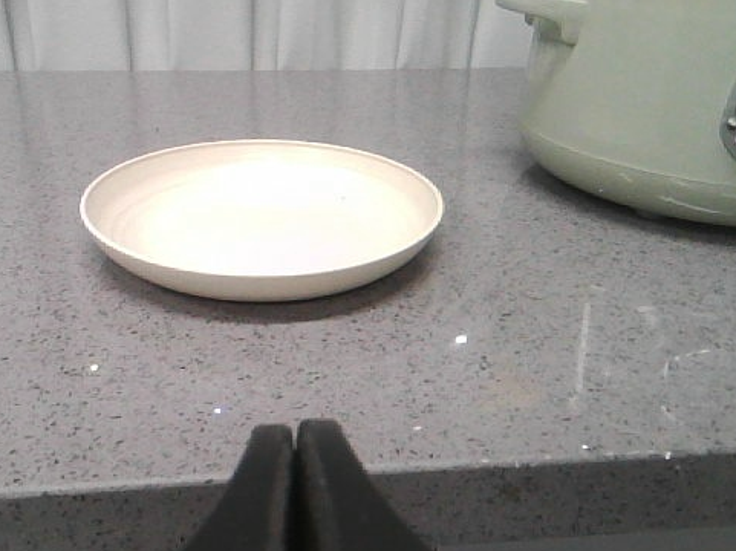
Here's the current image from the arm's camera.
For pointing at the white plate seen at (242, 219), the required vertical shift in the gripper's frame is down.
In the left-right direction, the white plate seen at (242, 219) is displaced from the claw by 2 cm left.
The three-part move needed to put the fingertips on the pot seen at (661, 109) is 20 cm right, 1 cm up and 31 cm forward.
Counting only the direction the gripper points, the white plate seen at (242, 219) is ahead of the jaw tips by 32 cm.
